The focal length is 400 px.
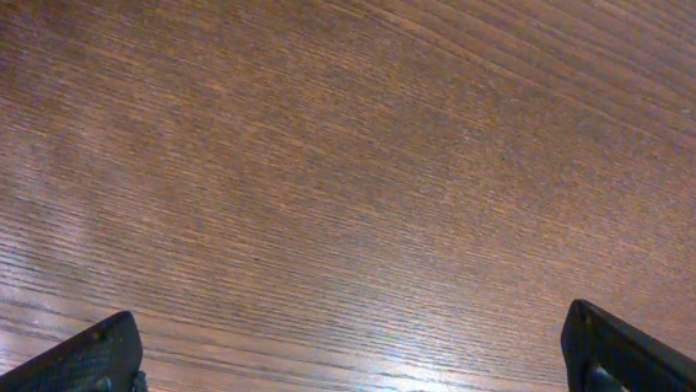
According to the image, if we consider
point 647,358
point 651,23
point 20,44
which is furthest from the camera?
point 651,23

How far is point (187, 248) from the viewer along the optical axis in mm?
165

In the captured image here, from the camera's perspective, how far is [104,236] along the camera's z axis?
6.27 inches

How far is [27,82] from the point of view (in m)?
0.145

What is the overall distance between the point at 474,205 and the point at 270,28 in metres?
0.116

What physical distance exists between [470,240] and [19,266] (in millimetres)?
191

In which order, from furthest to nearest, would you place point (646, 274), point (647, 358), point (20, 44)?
1. point (646, 274)
2. point (20, 44)
3. point (647, 358)

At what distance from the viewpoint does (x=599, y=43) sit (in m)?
0.179

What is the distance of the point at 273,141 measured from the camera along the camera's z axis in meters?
0.164

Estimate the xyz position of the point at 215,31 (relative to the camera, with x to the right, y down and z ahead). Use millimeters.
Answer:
(-52, -64, 153)

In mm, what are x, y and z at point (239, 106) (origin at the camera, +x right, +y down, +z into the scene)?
(-43, -36, 159)

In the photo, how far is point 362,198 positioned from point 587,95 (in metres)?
0.114

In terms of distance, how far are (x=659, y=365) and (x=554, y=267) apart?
14.2 centimetres

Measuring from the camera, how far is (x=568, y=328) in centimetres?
8.5

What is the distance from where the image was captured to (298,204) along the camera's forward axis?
0.557 feet

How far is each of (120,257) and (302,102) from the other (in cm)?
9.8

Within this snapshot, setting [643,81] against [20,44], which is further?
[643,81]

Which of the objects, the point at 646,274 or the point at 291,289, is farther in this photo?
the point at 646,274

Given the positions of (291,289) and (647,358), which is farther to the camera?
(291,289)

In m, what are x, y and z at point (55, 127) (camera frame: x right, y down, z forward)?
(-0.112, -0.026, 0.149)

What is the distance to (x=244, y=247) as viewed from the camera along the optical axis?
0.555 feet

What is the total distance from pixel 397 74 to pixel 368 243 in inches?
2.91

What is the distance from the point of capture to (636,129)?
0.622 ft
